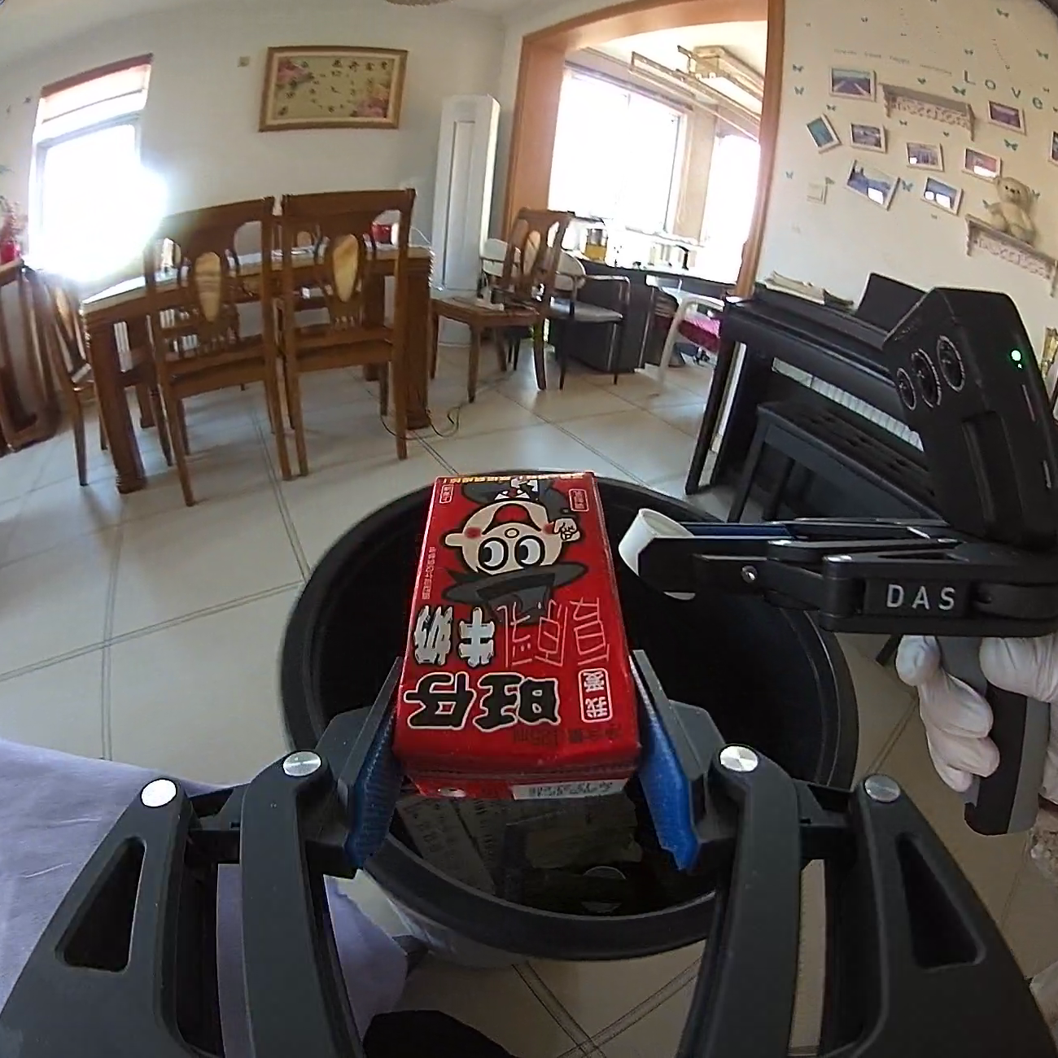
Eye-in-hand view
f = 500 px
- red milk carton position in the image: x=519, y=625
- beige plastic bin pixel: no beige plastic bin in view
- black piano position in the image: x=815, y=391
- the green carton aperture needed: not in this picture
